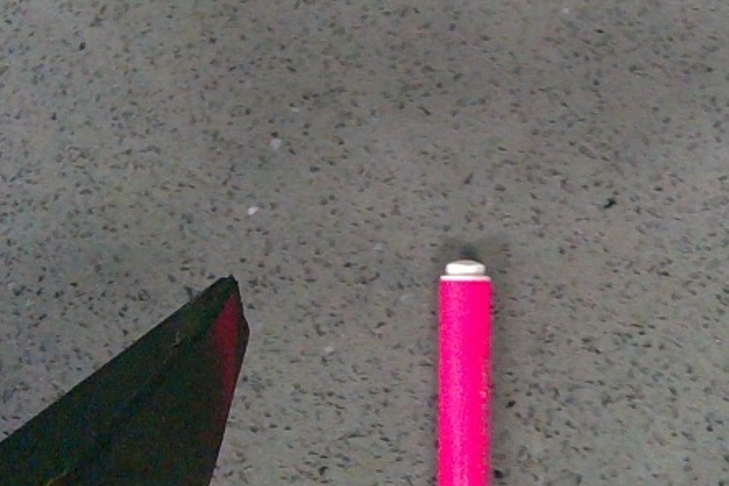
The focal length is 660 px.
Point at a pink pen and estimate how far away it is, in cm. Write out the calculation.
Pixel: (463, 399)
Edge pixels: (436, 399), (489, 400)
Span in pixels = sqrt((489 - 436)**2 + (400 - 399)**2) = 53 px
Real span ~ 1.6 cm
Distance from the camera = focal length * real span / span in pixels = 660 * 1.6 / 53 = 19.9 cm
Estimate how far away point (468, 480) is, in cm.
18.5
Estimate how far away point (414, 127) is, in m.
0.221
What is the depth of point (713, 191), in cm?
21.0
